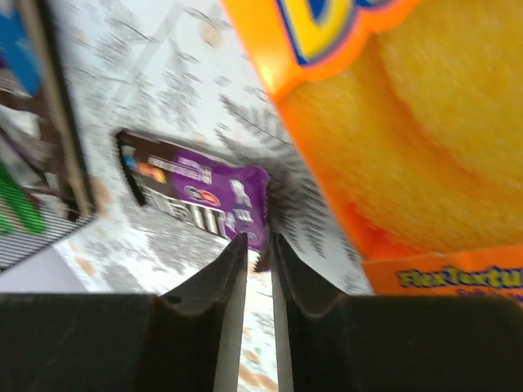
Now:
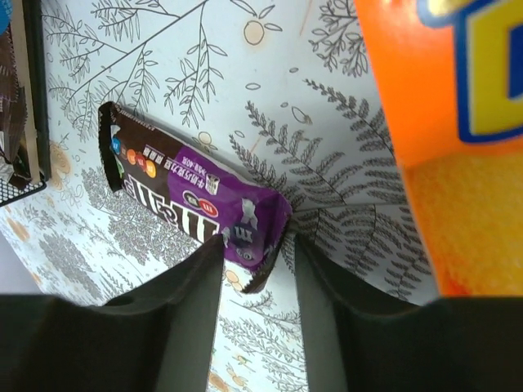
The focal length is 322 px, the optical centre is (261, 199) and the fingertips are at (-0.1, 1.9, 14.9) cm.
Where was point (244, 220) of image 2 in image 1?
[239, 200]
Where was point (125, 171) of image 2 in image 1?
[144, 183]
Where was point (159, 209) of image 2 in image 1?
[174, 211]
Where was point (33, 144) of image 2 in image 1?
[78, 181]
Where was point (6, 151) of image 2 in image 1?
[59, 190]
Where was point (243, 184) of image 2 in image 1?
[231, 168]
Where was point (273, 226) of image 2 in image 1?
[262, 200]
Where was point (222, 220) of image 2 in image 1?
[224, 207]
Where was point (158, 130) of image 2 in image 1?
[161, 141]
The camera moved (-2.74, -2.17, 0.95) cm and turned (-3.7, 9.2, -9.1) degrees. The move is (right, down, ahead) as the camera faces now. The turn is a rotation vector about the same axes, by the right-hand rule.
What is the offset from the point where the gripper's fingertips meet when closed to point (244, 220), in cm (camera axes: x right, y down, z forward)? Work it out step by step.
In image 1: (239, 200)
Lens distortion: small
Corrected for the turn = (239, 200) rotated by (3.7, -9.2, 9.1) degrees = (188, 171)
Disparity in x = 188 − 244 = -56 px
Pixels from centre = 188 − 261 = -73 px
Depth = (focal length × move right − pixels from centre × move ahead) ÷ disparity = (322 × (-2.74) − (-73) × 0.95) ÷ (-56) = (-882.28 − (-69.35)) ÷ (-56) = -812.93 ÷ (-56) = 14.5 cm
Right of the camera = (x − centre x) × depth ÷ focal length = (244 − 261) × 14.5 ÷ 322 = -0.8 cm
Down from the camera = (y − centre y) × depth ÷ focal length = (220 − 199) × 14.5 ÷ 322 = 0.9 cm
From the fingertips = (right, down, depth) − fingertips = (-0.8, 0.9, 14.5) − (-0.1, 1.9, 14.9) = (-0.7, -1.0, -0.4) cm
Would the fingertips close on that exact spot? yes
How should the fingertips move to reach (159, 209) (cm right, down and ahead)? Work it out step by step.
In image 1: (174, 211)
Lens distortion: small
Corrected for the turn = (174, 211) rotated by (3.7, -9.2, 9.1) degrees = (116, 171)
Disparity in x = 116 − 159 = -43 px
Pixels from centre = 116 − 261 = -145 px
Depth = (focal length × move right − pixels from centre × move ahead) ÷ disparity = (322 × (-2.74) − (-145) × 0.95) ÷ (-43) = (-882.28 − (-137.75)) ÷ (-43) = -744.53 ÷ (-43) = 17.3 cm
Right of the camera = (x − centre x) × depth ÷ focal length = (159 − 261) × 17.3 ÷ 322 = -5.5 cm
Down from the camera = (y − centre y) × depth ÷ focal length = (209 − 199) × 17.3 ÷ 322 = 0.5 cm
From the fingertips = (right, down, depth) − fingertips = (-5.5, 0.5, 17.3) − (-0.1, 1.9, 14.9) = (-5.4, -1.4, 2.4) cm
Would the fingertips close on that exact spot? no
